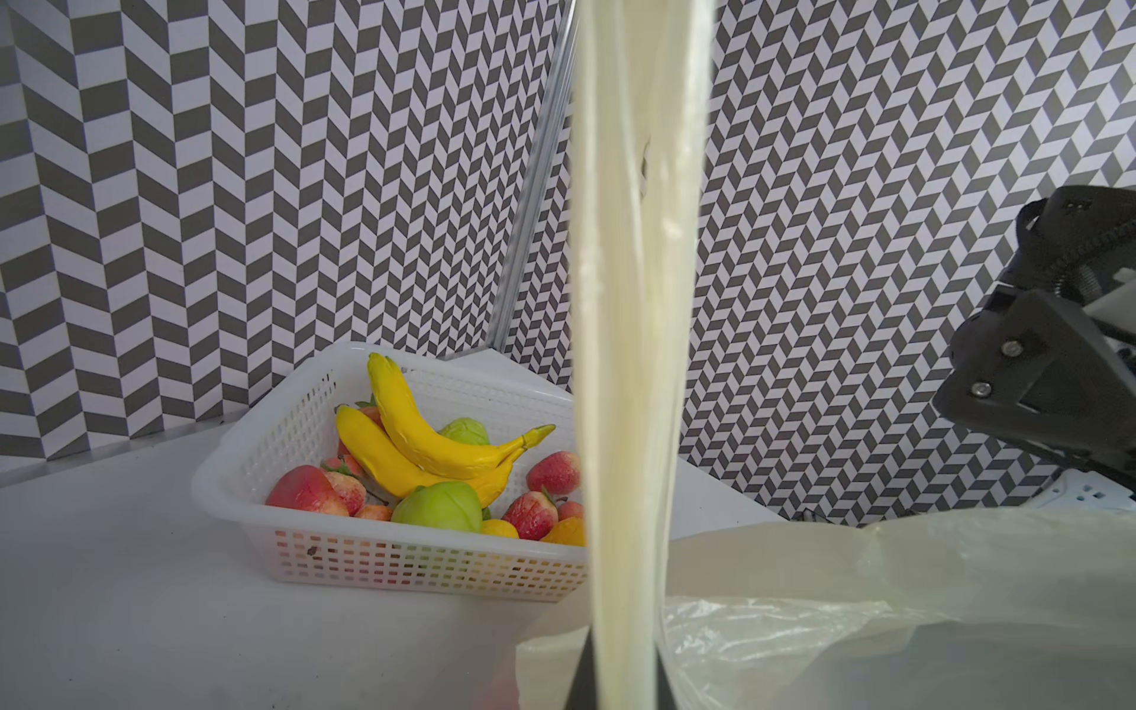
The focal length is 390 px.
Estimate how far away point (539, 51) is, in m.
0.634
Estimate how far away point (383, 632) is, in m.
0.320
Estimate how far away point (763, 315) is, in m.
0.691
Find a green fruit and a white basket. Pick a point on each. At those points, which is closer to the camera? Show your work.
Green fruit: at (444, 506), depth ≈ 32.7 cm
White basket: at (313, 548), depth ≈ 28.9 cm
Depths: 28.9 < 32.7
Answer: white basket
